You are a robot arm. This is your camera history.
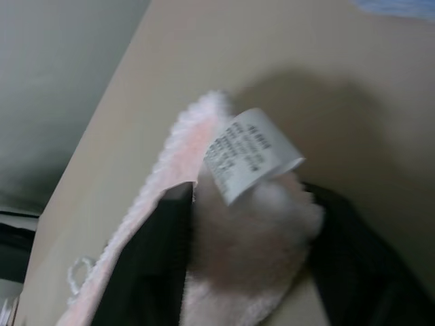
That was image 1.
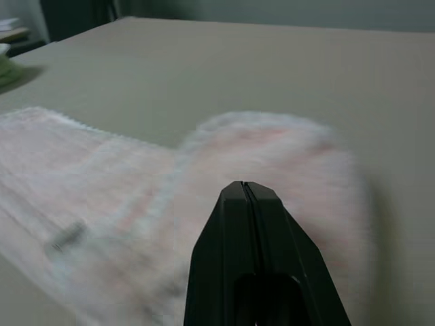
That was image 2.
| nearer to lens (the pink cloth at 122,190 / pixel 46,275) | pixel 46,275 |
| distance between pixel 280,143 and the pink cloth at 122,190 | 0.116 meters |
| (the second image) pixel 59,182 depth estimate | 0.215 meters |
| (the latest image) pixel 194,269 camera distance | 0.061 meters |
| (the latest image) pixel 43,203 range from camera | 0.199 meters |
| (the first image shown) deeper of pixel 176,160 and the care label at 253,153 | pixel 176,160 |
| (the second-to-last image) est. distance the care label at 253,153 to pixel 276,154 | 0.006 meters |
